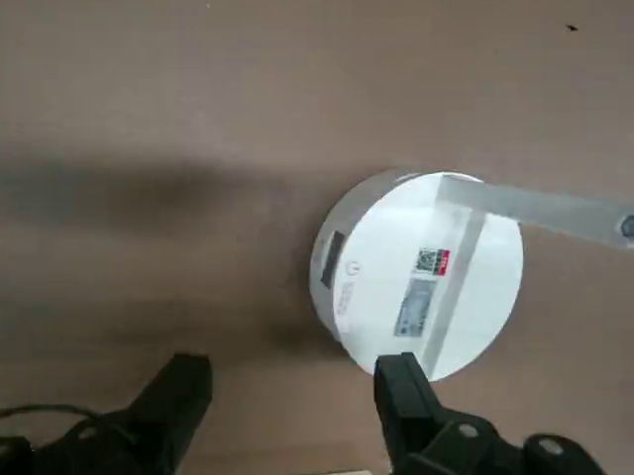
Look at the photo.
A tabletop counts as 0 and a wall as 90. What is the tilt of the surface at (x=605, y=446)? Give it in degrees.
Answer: 0
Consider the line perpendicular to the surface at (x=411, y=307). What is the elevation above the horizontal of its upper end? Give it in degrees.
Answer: 72
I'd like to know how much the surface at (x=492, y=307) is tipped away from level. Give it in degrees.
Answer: 4
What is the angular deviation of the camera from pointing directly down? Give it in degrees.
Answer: 22
